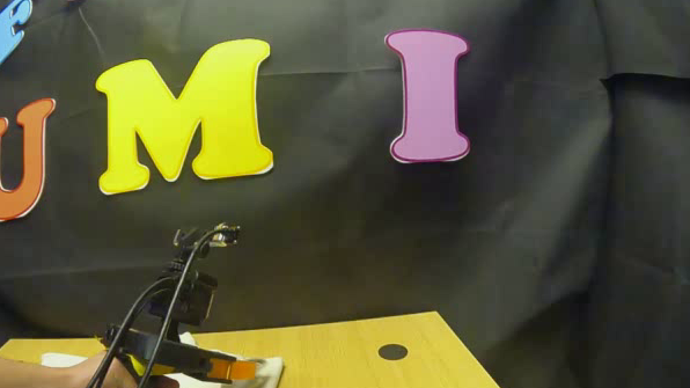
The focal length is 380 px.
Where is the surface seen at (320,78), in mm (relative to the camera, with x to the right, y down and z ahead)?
(-47, -247, 658)

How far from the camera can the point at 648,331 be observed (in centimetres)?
49.3

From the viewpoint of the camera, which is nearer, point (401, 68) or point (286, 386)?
point (286, 386)

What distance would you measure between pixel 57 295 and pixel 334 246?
68.3 cm

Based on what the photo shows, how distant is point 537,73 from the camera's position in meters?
0.677

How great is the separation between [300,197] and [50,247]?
23.58 inches

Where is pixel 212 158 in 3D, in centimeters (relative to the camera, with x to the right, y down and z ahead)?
(-24.2, -8.5, 65.6)

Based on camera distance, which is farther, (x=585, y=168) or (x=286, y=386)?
(x=585, y=168)

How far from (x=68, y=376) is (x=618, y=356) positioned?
92.8 centimetres

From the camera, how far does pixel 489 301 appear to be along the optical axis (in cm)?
73.2

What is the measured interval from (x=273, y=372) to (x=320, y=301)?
0.693ft

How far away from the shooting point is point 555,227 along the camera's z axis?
68.8 cm

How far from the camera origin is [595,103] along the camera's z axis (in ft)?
2.157

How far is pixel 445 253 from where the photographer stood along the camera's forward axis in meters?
0.730

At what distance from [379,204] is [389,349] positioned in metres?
0.309

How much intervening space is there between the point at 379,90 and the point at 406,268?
40.2 cm

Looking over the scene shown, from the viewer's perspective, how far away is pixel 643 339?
0.501 m

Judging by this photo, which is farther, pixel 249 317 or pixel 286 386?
pixel 249 317

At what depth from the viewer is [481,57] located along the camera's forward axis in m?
0.673

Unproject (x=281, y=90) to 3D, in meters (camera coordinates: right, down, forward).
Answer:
(-0.114, -0.219, 0.654)

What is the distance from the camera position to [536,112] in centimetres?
68.5
